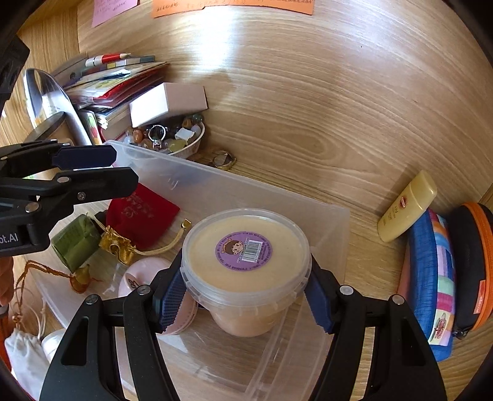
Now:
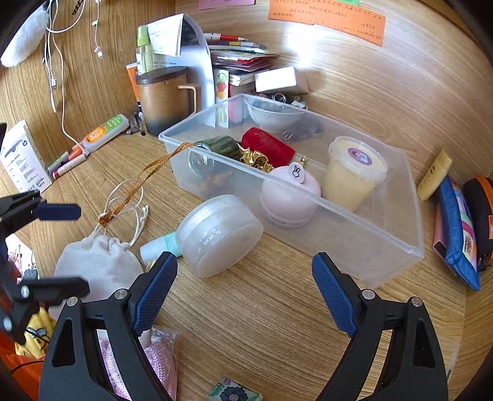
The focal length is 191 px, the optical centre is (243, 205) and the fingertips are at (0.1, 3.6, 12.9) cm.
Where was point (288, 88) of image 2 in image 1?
[167, 115]
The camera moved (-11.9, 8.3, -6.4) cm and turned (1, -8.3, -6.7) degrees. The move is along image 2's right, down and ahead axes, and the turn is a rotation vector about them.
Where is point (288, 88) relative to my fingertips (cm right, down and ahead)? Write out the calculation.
Same point in image 1: (167, 115)
Lens distortion: too large to triangulate
Depth ≈ 26.0 cm
Right of the camera ≈ 7.3 cm
Down from the camera ≈ -18.7 cm
From the fingertips = (right, down, depth) - fingertips = (7.3, -18.7, 26.0) - (0.1, 3.6, 12.9) = (7.2, -22.3, 13.1) cm
Would closing now pinch that exact spot? no
